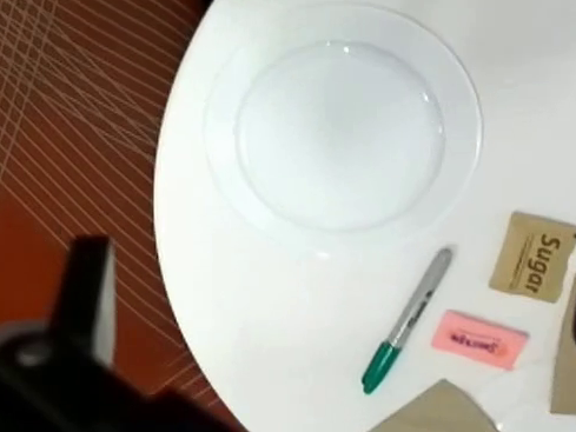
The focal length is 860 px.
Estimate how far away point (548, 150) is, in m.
0.578
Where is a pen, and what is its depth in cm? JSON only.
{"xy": [409, 317], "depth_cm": 64.3}
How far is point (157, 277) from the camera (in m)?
0.967
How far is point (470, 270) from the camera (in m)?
0.620
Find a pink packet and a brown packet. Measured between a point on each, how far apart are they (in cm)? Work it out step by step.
Pink packet: pixel (481, 340), depth ≈ 64.2 cm
Brown packet: pixel (534, 257), depth ≈ 60.8 cm
Offset across the image ≈ 7.0 cm
Depth offset = 64.2 - 60.8 = 3.4 cm
Straight-line distance = √(offset across the image² + depth offset²) = √(7.0² + 3.4²) = 7.8 cm
